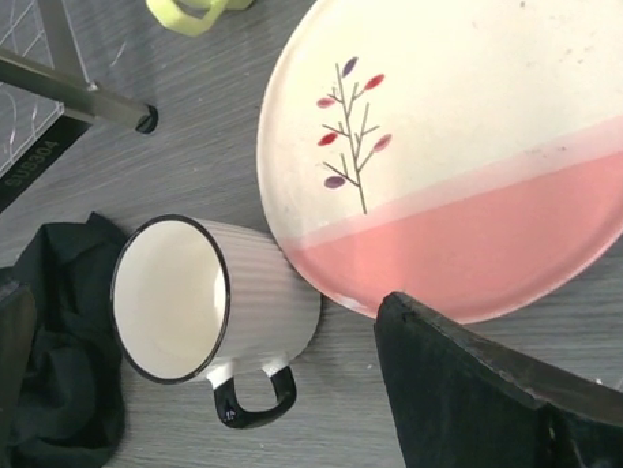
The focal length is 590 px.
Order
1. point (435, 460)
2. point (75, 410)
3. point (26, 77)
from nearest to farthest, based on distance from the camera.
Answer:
point (435, 460) → point (26, 77) → point (75, 410)

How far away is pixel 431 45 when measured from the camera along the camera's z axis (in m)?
0.317

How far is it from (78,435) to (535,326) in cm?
31.3

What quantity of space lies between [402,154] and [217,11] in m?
0.155

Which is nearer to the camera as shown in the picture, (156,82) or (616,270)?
(616,270)

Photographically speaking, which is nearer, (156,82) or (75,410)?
(75,410)

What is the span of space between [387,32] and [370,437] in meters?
0.225

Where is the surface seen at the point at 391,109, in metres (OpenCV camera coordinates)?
(0.041, -0.066, 0.325)

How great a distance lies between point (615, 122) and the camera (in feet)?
0.878

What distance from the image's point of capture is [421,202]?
0.309 meters

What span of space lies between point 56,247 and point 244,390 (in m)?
0.187

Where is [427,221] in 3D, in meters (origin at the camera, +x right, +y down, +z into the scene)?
(0.056, -0.006, 0.306)

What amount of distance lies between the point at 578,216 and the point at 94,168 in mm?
375

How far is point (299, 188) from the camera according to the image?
34.8 centimetres

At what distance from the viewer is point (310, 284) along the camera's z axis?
1.151 feet

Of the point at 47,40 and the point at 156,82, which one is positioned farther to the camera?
the point at 156,82

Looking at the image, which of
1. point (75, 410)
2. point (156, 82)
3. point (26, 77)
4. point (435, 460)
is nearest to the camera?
point (435, 460)

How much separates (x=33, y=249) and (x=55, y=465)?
16.5cm

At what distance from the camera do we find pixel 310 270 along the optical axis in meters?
0.331

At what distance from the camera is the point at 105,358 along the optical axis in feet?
1.443

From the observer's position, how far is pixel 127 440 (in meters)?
0.438

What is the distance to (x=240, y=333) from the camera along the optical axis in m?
0.291

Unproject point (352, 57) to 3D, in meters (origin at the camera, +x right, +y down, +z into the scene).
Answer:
(0.022, -0.100, 0.342)
